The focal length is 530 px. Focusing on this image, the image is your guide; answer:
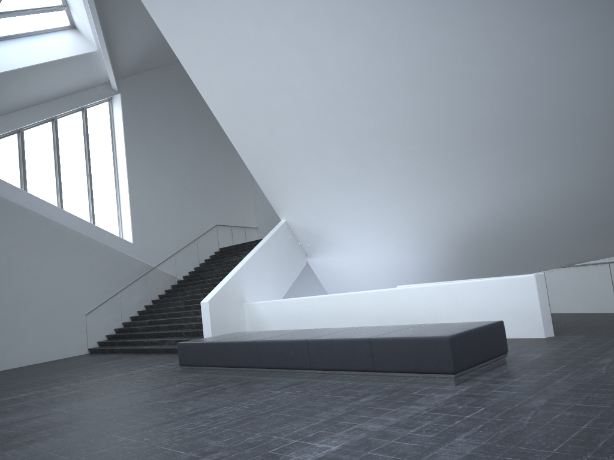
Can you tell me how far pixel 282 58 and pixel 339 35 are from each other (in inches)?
71.0

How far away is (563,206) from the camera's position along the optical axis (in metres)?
11.0

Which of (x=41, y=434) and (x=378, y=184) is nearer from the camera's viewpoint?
(x=41, y=434)

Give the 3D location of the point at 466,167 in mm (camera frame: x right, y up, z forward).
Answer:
(3447, 1357, 11513)

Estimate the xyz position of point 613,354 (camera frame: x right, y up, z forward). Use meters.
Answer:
(3.94, -1.61, 6.85)

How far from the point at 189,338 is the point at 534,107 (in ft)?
32.6

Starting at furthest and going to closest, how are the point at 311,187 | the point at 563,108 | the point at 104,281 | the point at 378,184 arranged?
the point at 104,281 → the point at 311,187 → the point at 378,184 → the point at 563,108

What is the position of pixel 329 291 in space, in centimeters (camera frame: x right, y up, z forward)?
(93, -258, 2208)

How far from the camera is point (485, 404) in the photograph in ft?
16.8

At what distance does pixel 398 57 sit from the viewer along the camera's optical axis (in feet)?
32.7

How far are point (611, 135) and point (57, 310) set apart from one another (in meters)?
15.7

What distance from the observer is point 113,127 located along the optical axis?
20.6 m

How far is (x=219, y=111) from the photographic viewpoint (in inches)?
584

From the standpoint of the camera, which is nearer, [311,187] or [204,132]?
[311,187]

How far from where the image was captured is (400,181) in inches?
519

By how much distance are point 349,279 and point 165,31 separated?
10854 millimetres

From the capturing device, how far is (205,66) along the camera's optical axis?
13.4 meters

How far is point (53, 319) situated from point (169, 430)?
12.8m

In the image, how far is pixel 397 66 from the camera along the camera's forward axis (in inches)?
400

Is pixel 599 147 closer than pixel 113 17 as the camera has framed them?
Yes

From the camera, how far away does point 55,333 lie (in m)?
16.6

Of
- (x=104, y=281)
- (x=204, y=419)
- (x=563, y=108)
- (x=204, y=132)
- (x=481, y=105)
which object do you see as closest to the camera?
(x=204, y=419)

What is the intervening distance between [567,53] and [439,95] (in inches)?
98.3
